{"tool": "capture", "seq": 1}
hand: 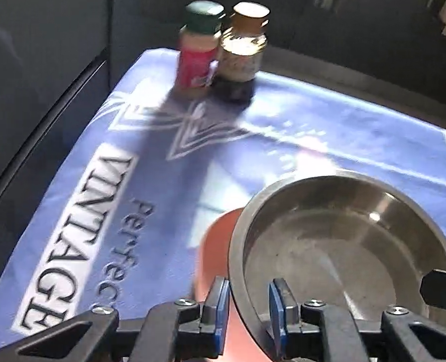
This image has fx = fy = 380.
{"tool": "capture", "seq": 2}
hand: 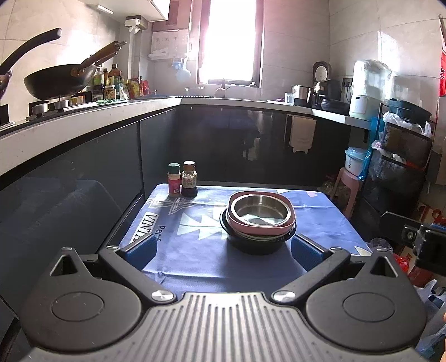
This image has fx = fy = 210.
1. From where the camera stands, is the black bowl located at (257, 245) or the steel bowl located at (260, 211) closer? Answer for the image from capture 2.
the black bowl
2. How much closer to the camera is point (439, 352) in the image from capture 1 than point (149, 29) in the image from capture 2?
136.7 cm
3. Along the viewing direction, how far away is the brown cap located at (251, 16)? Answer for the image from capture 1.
about 33.3 cm
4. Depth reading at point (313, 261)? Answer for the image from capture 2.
about 10.9 cm
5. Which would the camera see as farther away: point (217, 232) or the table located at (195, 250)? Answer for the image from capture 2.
point (217, 232)
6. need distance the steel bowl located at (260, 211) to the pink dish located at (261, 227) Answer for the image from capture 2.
about 9.9 cm
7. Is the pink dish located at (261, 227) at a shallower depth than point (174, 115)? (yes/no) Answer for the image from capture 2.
yes
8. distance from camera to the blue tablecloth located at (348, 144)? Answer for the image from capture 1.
about 38.0 cm
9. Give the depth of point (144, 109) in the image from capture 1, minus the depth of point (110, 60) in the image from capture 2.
-86.8 cm
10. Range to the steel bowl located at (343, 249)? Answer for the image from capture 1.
about 19.2 cm
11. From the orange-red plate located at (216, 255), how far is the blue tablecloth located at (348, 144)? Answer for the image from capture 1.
about 21.7 cm
